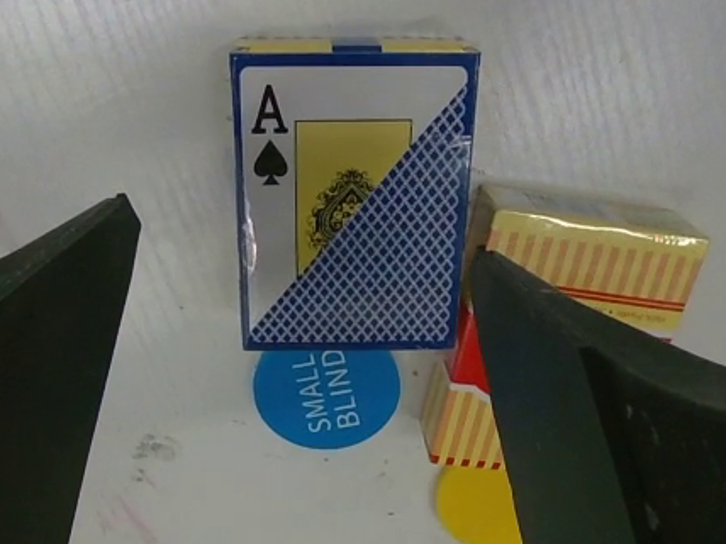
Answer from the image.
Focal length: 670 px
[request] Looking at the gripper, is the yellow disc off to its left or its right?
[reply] Right
